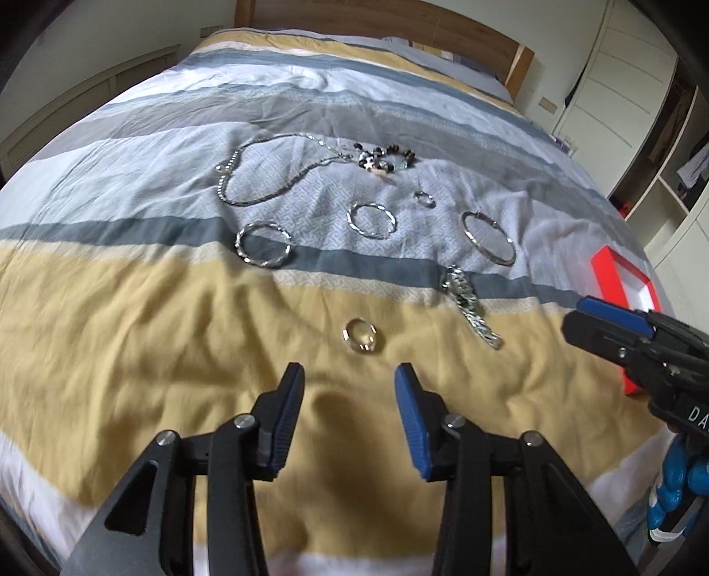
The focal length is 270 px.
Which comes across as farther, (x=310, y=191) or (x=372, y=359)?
(x=310, y=191)

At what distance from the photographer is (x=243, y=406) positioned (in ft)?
0.380

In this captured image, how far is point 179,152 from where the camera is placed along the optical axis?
215mm

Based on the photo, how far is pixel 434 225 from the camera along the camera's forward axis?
222 mm

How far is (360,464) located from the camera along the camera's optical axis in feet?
0.359

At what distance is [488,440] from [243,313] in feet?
0.422

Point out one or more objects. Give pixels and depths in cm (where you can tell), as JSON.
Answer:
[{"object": "striped bedspread", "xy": [132, 310], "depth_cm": 12.4}, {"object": "small ring", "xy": [361, 336]}]

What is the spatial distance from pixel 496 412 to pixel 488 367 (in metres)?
0.030

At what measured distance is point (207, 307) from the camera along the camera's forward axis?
0.137 meters

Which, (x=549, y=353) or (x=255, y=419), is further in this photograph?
(x=549, y=353)

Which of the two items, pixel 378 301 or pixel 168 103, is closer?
pixel 378 301

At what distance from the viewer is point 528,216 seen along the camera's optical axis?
0.290 m

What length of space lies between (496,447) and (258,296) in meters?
0.135

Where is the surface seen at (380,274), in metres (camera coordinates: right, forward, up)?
(0.020, 0.181, 0.016)

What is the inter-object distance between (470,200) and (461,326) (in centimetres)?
17.1

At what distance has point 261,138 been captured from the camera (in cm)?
25.3

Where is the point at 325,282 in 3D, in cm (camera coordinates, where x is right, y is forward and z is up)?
(-1.6, 16.8, 1.0)

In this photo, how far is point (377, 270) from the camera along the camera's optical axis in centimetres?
18.3
